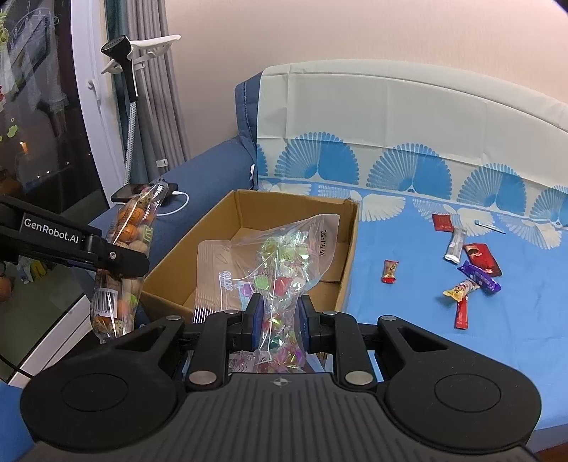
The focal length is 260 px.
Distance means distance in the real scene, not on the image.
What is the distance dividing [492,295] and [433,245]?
20.0cm

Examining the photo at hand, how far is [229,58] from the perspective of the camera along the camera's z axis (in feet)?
2.940

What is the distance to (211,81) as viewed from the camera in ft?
3.216

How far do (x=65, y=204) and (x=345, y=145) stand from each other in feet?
4.349

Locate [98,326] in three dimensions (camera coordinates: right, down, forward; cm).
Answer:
(-14.0, 6.7, 15.8)

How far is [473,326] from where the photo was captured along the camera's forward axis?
37.0cm

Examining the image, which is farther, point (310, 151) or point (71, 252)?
point (310, 151)

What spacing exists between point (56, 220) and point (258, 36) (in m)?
1.041

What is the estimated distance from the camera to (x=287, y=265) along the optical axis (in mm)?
160

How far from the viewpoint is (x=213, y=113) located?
3.504ft

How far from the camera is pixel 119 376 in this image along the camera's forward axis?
0.050m

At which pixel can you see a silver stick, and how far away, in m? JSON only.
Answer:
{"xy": [455, 245], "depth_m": 0.549}

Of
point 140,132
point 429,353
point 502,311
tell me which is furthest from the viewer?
point 140,132

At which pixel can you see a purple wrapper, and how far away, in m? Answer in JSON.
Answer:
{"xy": [479, 277], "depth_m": 0.446}

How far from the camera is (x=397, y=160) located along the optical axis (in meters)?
0.721

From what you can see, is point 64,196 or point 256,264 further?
point 64,196

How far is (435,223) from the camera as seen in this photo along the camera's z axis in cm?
63.8

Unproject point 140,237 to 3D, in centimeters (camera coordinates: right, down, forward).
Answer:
(-11.5, 0.0, 19.3)

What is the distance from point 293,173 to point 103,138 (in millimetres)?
921

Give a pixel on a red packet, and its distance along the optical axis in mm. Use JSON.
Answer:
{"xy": [442, 222], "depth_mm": 636}
